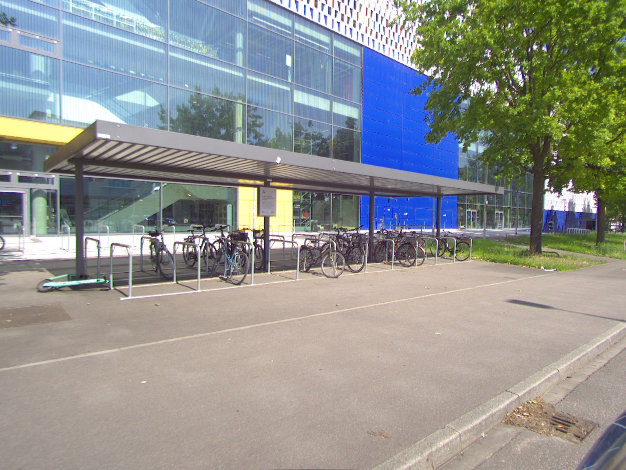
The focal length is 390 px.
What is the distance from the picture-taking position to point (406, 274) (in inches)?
403

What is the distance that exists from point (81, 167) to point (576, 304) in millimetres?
10669

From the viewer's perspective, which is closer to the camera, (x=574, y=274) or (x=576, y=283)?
(x=576, y=283)

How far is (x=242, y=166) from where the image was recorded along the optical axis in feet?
27.2

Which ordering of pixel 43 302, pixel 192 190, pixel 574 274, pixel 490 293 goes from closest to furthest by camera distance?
pixel 43 302 < pixel 490 293 < pixel 574 274 < pixel 192 190

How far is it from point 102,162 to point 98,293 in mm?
2426

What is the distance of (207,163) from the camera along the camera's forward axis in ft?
27.4

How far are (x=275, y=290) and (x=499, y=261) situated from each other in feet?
33.5

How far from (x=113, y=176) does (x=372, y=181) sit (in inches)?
274

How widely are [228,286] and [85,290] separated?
100 inches

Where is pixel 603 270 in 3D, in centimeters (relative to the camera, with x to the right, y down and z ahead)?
(993, 115, 1327)

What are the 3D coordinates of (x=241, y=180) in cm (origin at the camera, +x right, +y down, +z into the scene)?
(-212, -154, 1145)

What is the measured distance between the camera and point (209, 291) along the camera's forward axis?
284 inches

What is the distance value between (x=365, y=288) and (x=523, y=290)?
3640 millimetres

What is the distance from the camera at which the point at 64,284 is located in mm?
6923

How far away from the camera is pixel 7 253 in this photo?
12.2 metres

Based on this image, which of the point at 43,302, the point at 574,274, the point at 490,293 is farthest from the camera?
the point at 574,274

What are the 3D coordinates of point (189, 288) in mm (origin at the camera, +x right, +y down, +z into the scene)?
(-2369, 985, 7459)

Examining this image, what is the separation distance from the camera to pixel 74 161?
713 centimetres

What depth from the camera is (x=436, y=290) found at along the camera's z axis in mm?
8231

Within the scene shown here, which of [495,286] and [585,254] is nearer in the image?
[495,286]

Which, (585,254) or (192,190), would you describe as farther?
(192,190)

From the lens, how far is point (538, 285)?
368 inches
